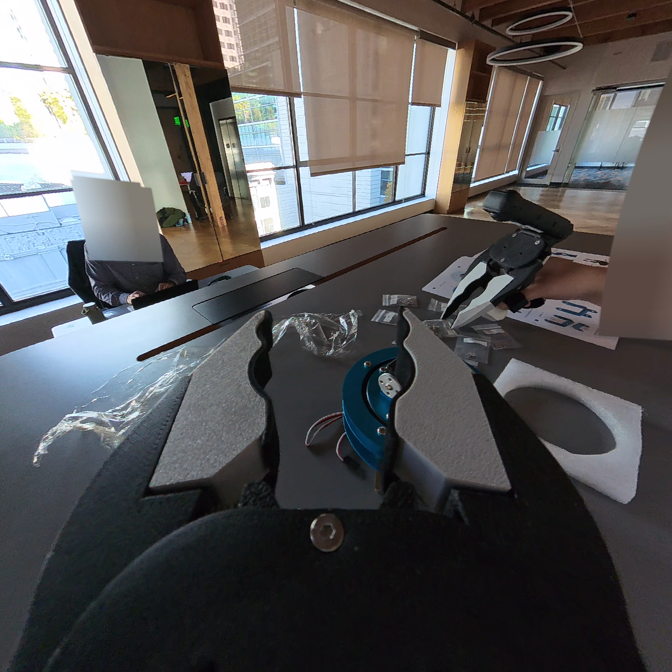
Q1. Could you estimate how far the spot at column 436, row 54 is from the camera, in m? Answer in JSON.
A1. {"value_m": 4.772}

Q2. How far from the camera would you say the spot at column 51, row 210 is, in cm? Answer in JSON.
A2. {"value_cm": 243.8}

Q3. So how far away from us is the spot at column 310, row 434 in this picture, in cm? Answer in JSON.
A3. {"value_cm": 27.9}

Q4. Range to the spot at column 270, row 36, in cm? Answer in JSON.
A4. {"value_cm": 292.9}

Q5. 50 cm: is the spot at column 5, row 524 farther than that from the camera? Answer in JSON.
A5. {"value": false}

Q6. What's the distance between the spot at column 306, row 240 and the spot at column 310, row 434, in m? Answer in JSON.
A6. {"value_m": 4.116}

